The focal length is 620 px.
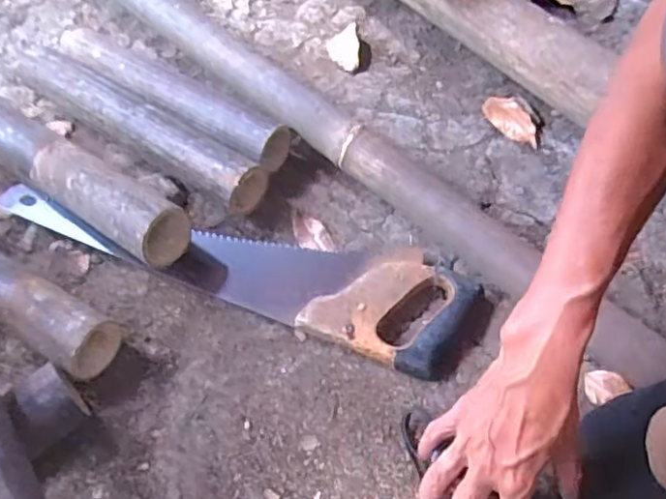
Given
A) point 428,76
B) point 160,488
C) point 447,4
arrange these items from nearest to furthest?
point 160,488 < point 447,4 < point 428,76

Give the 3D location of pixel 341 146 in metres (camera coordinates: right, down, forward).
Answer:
(0.009, -0.108, 0.652)

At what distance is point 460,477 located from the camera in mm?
452

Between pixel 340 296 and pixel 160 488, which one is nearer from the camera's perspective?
pixel 160 488

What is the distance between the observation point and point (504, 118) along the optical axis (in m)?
0.738

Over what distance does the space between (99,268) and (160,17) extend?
325 millimetres

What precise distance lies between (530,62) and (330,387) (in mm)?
406

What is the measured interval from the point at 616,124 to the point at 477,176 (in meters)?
0.330

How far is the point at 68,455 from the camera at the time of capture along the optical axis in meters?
0.542

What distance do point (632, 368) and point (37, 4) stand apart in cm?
90.1

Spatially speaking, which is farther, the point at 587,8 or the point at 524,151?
the point at 587,8

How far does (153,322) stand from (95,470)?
0.472 feet

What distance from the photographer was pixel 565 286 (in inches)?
15.64

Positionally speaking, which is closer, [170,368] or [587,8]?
[170,368]

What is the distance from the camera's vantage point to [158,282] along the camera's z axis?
2.095ft

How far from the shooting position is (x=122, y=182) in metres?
0.616

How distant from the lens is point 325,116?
668 mm

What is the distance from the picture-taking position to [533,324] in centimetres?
40.7

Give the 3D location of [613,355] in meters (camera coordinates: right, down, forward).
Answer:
(0.245, 0.093, 0.532)

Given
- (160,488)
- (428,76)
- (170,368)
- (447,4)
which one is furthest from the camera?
(428,76)

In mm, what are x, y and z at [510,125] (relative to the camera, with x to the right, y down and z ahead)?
(212, -148, 731)

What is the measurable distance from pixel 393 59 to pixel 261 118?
0.246 meters

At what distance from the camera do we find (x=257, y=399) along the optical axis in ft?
1.862
